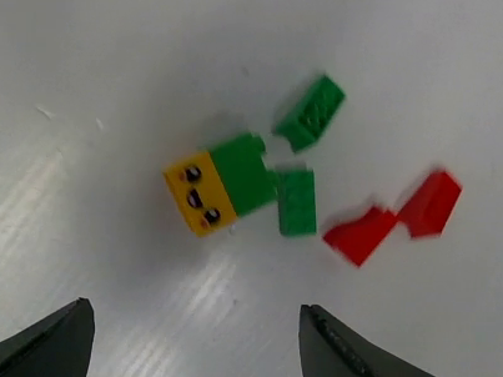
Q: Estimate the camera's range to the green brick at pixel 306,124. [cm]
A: 21.9 centimeters
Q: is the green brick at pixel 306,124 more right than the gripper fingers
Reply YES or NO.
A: YES
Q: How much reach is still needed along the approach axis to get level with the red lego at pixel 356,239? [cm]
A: 7.7 centimeters
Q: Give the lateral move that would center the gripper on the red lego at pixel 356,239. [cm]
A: Right: 7.4 centimeters
